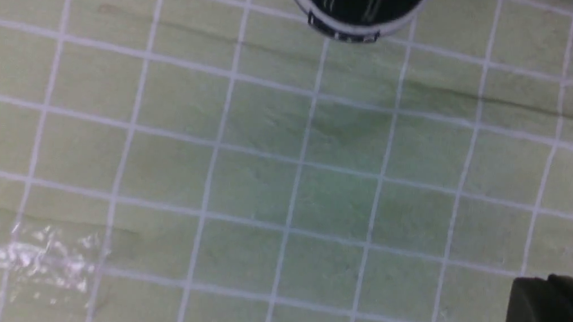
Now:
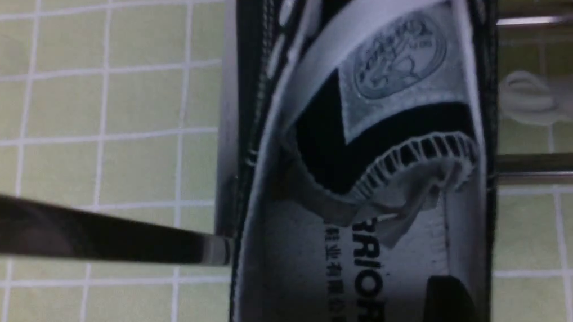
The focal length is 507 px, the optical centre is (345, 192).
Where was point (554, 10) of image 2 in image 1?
out of view
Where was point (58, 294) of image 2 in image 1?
out of view
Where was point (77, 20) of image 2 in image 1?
out of view
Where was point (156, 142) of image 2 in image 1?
out of view
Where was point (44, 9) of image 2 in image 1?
out of view
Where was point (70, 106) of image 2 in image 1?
out of view
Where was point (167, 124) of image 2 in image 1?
out of view
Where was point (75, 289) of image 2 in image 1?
out of view
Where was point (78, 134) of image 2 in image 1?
out of view
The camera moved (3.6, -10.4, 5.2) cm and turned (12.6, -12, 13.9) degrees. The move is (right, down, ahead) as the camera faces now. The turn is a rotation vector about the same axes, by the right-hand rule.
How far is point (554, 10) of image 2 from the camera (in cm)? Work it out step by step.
In image 1: out of view, so can't triangulate
Depth by eye ≈ 26.7 cm
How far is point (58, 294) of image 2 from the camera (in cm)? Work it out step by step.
In image 1: out of view, so can't triangulate
Depth by eye ≈ 27.9 cm
